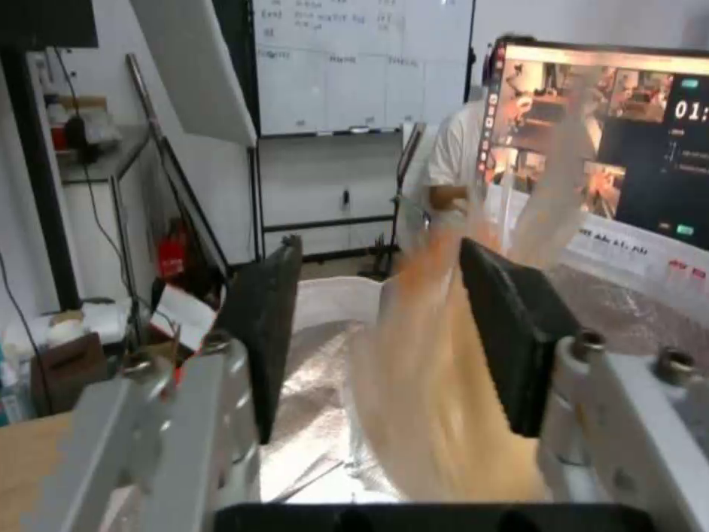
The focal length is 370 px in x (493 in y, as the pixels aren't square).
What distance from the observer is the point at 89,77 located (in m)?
2.288

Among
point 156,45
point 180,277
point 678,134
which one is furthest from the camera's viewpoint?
point 180,277

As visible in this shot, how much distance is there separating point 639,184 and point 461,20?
7.072ft

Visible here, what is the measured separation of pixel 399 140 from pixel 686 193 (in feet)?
7.213

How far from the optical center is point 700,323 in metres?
0.234

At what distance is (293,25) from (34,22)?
1.745 m

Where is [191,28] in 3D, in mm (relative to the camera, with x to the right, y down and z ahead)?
(-595, -652, 1333)

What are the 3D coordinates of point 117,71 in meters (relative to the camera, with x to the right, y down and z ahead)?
(-1.513, -0.929, 2.330)

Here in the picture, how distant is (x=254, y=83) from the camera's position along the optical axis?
5.212ft

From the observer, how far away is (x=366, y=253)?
3.231 m

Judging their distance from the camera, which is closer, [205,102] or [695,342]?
[695,342]

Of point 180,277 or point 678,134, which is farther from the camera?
point 180,277

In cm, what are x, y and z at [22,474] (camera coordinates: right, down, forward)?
(-44.7, 21.1, 49.8)

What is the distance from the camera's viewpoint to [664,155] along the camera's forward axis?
102.1cm

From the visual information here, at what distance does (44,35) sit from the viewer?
2.911 ft

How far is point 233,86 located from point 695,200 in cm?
151.4

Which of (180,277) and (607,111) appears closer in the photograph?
(607,111)

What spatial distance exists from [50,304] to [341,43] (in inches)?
80.56

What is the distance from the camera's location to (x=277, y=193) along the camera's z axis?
9.370ft

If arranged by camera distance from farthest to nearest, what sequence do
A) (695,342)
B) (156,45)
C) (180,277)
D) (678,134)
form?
(180,277), (156,45), (678,134), (695,342)

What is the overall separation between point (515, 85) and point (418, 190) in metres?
0.874

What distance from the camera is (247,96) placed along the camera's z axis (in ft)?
5.040

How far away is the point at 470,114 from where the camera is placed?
1832 mm
